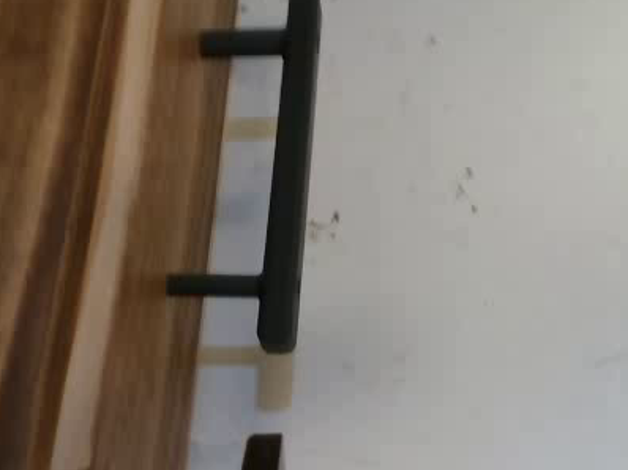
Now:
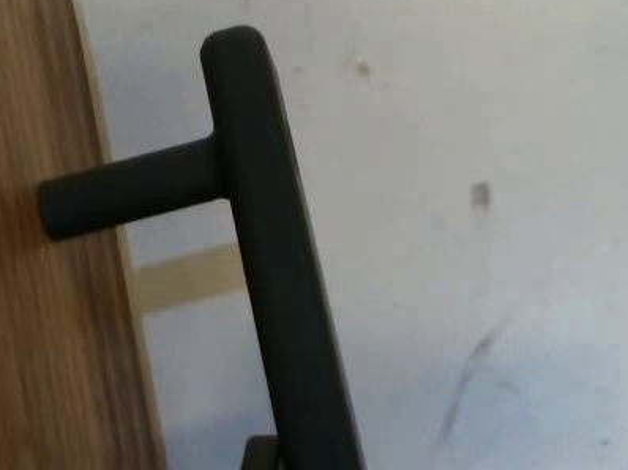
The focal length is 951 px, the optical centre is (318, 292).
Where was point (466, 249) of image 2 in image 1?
out of view
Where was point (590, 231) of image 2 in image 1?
out of view
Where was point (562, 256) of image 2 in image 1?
out of view
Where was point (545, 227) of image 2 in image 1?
out of view
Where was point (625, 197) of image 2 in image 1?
out of view
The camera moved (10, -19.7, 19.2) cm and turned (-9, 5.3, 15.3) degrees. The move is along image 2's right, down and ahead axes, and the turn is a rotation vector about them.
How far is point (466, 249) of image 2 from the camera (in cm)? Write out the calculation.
Match in image 1: out of view, so can't triangulate
Depth ≈ 27.6 cm
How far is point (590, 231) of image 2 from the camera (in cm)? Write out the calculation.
Match in image 1: out of view, so can't triangulate
Depth ≈ 27.1 cm
